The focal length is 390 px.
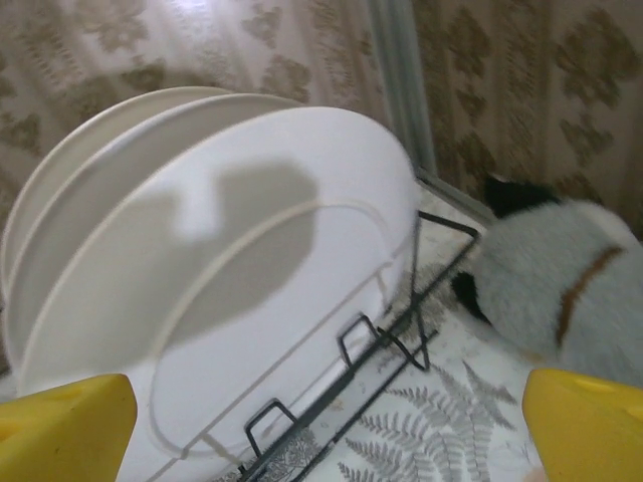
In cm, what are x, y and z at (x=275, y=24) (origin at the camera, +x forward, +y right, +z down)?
(44.8, -5.6, -24.9)

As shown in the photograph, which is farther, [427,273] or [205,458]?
[427,273]

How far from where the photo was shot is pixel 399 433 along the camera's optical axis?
0.29 m

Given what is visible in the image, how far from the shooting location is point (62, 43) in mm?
381

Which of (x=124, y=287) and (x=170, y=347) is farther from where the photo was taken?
(x=170, y=347)

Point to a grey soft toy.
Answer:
(563, 291)

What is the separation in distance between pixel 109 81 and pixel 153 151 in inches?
12.59

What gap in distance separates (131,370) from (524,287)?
24.0cm

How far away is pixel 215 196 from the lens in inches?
5.97

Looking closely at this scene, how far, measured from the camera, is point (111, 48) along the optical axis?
1.307 ft

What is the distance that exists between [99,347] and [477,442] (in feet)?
0.81

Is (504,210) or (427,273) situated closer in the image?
(504,210)

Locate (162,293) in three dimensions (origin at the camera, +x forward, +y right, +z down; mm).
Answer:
(152, -63, 21)

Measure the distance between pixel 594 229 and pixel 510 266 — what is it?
0.182ft

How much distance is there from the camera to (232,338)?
19.2 cm

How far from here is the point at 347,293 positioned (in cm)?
25.1

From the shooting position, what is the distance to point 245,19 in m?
0.43

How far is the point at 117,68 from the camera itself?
40.9cm
